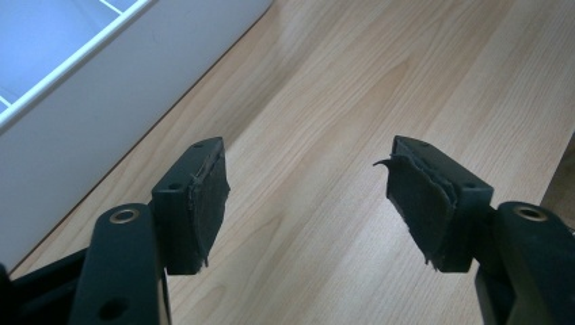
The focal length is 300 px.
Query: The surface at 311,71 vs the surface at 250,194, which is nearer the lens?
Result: surface at 250,194
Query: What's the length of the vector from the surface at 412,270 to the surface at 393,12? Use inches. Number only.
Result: 7.3
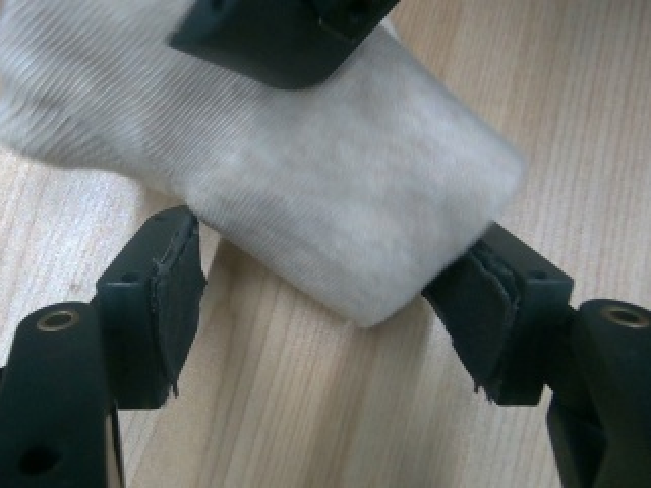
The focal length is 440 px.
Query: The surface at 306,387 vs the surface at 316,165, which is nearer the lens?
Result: surface at 316,165
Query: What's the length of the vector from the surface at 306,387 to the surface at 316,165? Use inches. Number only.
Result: 2.3
